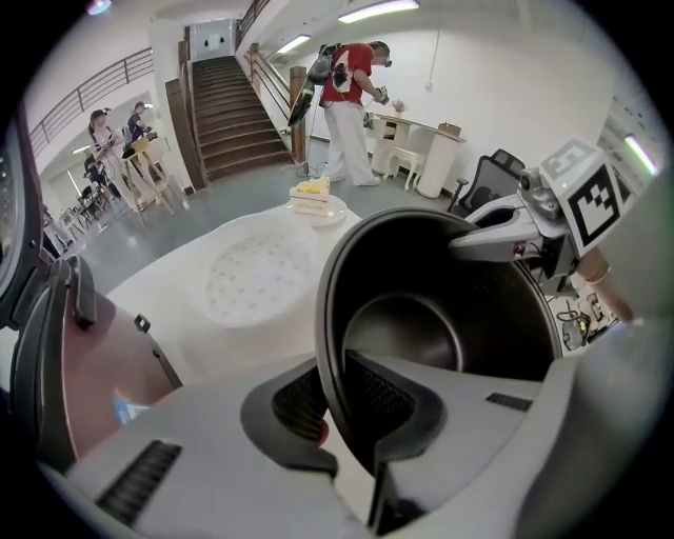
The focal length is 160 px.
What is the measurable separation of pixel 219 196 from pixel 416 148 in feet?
7.986

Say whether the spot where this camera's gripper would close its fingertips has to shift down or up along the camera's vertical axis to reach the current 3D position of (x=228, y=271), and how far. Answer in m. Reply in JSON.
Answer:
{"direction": "up", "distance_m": 0.052}

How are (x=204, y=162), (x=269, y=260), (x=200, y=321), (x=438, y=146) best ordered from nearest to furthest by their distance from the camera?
(x=200, y=321), (x=269, y=260), (x=438, y=146), (x=204, y=162)

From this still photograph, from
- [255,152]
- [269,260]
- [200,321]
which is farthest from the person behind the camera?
[255,152]

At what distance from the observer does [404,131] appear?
1478 mm

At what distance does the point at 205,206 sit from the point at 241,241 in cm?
162.8

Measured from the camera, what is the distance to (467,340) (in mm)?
152

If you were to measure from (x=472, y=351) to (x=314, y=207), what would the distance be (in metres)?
0.376

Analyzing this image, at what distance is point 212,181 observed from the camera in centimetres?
157.2

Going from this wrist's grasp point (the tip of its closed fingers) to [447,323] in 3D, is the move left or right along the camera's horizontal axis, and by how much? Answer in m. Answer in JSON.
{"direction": "right", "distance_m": 0.124}

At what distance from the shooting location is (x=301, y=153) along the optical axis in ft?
6.266

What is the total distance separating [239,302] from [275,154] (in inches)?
98.83

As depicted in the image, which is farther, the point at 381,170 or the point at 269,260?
the point at 381,170

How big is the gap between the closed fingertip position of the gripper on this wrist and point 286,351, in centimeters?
12.1

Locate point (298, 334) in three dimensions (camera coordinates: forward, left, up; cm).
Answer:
(20.5, 5.4, -8.8)

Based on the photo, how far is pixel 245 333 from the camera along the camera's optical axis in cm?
19.6

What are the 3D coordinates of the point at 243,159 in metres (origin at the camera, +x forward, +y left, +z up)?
(1.727, 1.294, 1.532)

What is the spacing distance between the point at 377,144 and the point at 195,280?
239.7 centimetres

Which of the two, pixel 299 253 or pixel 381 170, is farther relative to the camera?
pixel 381 170

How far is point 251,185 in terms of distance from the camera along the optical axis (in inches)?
60.63

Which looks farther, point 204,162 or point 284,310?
point 204,162

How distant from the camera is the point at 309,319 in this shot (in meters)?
0.220

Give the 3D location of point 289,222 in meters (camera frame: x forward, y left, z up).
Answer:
(0.341, 0.110, 0.108)

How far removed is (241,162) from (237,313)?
7.889ft

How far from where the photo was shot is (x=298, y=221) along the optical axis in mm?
343

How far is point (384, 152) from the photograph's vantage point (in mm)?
1730

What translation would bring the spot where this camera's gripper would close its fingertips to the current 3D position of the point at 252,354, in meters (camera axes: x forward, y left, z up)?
(0.070, 0.121, -0.058)
